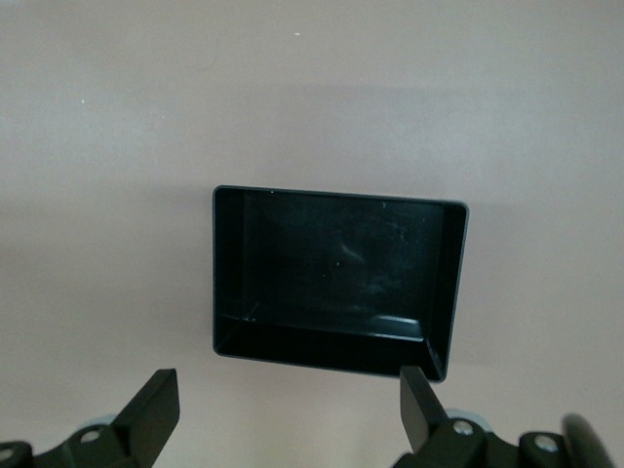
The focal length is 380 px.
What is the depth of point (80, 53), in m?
0.588
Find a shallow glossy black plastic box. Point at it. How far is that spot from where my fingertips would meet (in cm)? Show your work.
Where the fingertips would meet: at (289, 372), depth ~ 16.4 cm
Shallow glossy black plastic box: at (341, 282), depth ~ 59.7 cm
Forward = object depth - fingertip depth = 59.7 - 16.4 = 43.3 cm
Right of the fingertips ~ 5.4 cm
Down from the fingertips ~ 1.4 cm
Straight-line distance = sqrt(forward**2 + right**2 + down**2) = sqrt(43.3**2 + 5.4**2 + 1.4**2) = 43.7 cm
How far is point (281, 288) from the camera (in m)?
0.615
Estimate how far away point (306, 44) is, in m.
0.534
